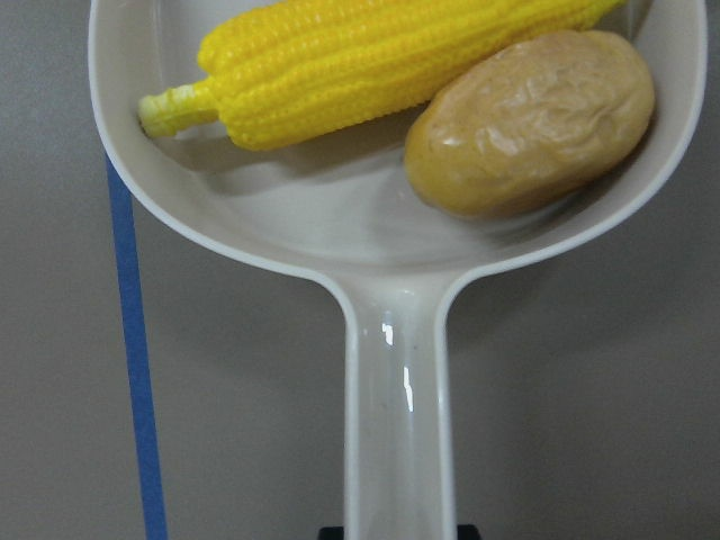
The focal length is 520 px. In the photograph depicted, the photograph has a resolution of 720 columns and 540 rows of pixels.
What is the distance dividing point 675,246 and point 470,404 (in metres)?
0.114

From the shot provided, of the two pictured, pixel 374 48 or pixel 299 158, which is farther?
pixel 299 158

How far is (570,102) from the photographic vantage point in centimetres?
17.4

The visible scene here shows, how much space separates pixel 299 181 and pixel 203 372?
98mm

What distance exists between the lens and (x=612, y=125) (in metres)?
0.177

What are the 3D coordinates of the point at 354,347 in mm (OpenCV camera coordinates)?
(-2, 23, 160)

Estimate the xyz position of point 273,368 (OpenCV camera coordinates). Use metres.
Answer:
(-0.039, 0.043, 0.238)

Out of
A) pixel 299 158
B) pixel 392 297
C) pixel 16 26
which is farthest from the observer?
pixel 16 26

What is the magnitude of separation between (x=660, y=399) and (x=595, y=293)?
0.055 metres

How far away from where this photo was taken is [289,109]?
0.629ft

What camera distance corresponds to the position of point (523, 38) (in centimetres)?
19.0

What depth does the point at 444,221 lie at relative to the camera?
21.8 cm

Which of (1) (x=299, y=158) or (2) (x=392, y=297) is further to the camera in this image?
(1) (x=299, y=158)

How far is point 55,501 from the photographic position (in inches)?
9.54

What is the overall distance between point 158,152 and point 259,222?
4.9cm

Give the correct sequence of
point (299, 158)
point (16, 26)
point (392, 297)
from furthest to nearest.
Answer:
1. point (16, 26)
2. point (299, 158)
3. point (392, 297)

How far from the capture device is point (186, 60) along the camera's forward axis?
22.9 cm

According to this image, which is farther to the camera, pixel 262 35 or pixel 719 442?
pixel 719 442

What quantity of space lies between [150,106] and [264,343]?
4.32 inches

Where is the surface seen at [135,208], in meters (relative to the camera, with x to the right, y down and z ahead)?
(-0.104, -0.030, 0.242)

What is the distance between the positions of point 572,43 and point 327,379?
0.539ft

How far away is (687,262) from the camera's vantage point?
0.229 meters

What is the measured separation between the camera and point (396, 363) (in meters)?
0.161
